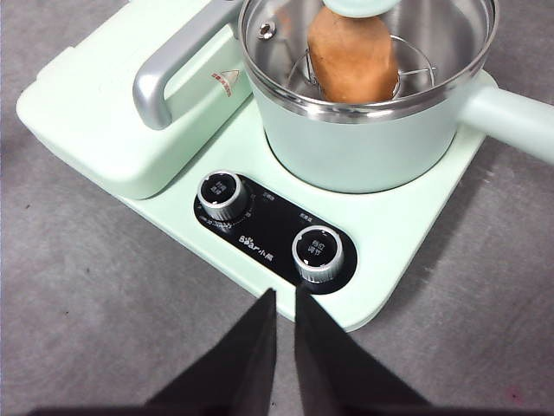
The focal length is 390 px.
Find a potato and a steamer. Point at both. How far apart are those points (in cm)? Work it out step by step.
Potato: pixel (351, 56), depth ≈ 24.3 cm
Steamer: pixel (363, 148), depth ≈ 24.1 cm
Offset across the image ≈ 5.8 cm
Depth offset = 24.3 - 24.1 = 0.2 cm
Total distance = √(offset across the image² + depth offset²) = √(5.8² + 0.2²) = 5.8 cm
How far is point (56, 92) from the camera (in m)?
0.342
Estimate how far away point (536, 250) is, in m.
0.308
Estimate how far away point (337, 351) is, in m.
0.082
